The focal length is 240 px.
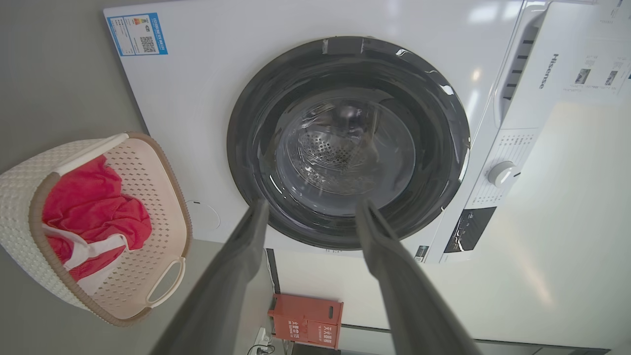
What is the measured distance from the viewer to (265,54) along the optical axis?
44.1cm

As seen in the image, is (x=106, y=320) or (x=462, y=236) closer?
(x=106, y=320)

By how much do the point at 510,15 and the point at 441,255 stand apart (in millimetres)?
590

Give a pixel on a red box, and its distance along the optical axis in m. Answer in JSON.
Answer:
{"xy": [305, 320], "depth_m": 1.965}

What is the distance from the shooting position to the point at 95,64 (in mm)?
455

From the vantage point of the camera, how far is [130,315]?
16.24 inches

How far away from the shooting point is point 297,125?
53.1 centimetres

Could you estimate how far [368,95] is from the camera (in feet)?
1.478

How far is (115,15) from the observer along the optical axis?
0.442 meters

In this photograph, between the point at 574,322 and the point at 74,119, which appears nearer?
the point at 74,119

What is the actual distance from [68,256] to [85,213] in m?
0.102

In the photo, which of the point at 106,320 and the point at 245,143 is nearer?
the point at 106,320

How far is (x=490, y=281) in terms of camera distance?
128.9cm

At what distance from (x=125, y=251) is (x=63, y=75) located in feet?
1.174

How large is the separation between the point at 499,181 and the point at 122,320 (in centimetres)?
78.9

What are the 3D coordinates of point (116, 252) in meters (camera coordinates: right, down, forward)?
(-0.356, 0.115, 0.423)

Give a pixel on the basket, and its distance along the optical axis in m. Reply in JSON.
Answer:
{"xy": [157, 196], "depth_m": 0.518}

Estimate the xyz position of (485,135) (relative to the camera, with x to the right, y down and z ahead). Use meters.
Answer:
(0.353, -0.110, 0.498)

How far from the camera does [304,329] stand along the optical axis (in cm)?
204.2
